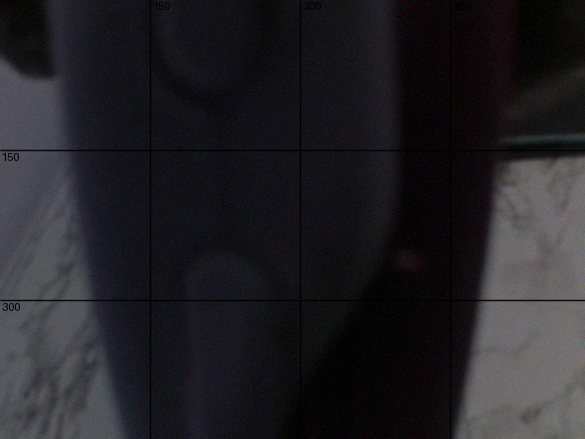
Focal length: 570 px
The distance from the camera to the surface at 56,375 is 489mm.
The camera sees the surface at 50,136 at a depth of 725mm.
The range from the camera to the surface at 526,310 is 343mm.
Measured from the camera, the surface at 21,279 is 613mm away.
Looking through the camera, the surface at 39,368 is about 505mm away.
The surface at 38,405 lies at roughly 476mm from the camera.
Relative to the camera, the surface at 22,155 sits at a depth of 688mm.
